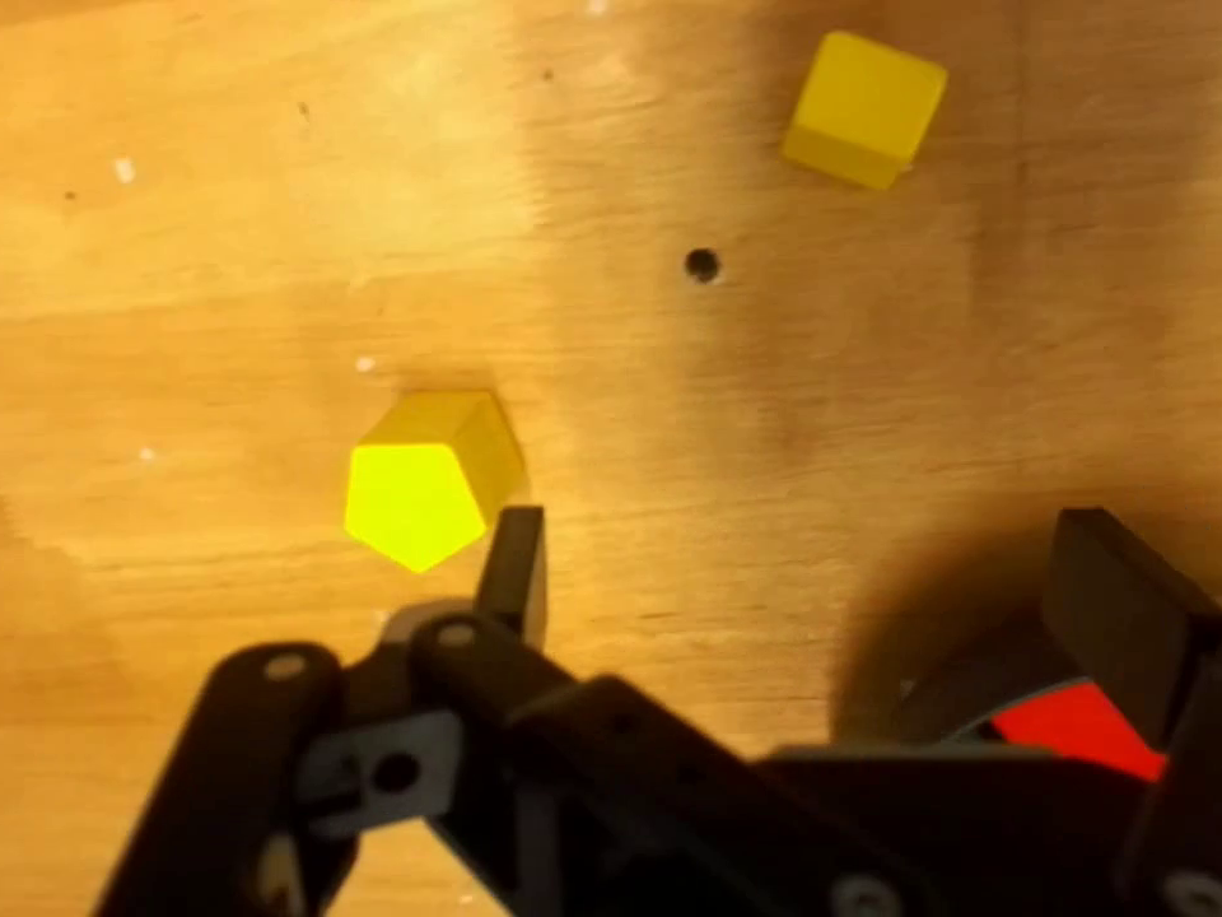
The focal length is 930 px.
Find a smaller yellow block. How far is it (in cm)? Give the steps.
Location: (868, 111)
Edges: (801, 89), (925, 135)
Size in the image = sqrt((925 - 801)**2 + (135 - 89)**2) = 132 px
Physical size ~ 2.9 cm
Depth = focal length * physical size / size in the image = 930 * 2.9 / 132 = 20.4 cm
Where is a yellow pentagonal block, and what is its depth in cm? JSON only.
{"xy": [433, 484], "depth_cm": 23.7}
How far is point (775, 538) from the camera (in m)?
0.276
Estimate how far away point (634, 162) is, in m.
0.237
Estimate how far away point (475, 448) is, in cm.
24.6
